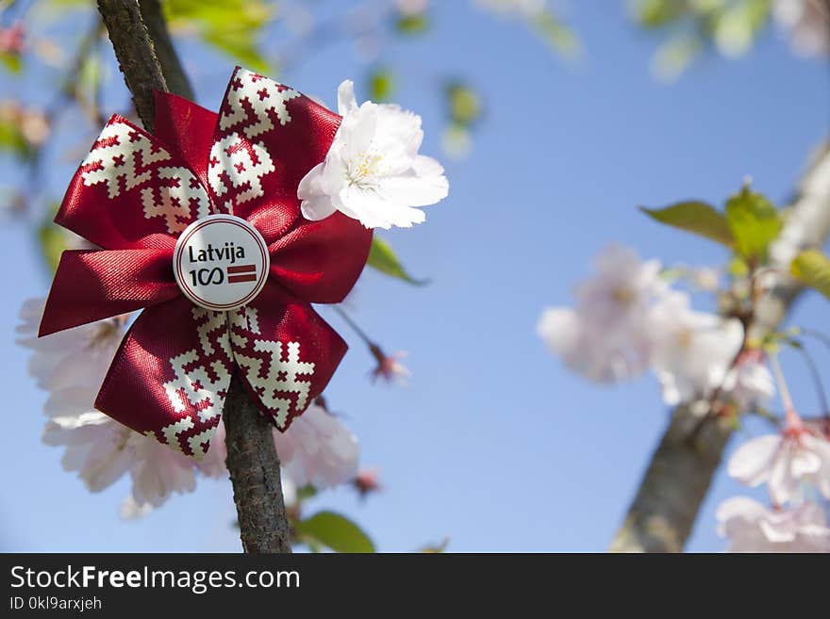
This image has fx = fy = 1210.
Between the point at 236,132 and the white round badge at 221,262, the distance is 0.038m.
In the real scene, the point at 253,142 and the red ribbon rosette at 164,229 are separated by 0.033m, point to point.
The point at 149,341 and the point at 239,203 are 0.043m apart.
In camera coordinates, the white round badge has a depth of 0.307m.
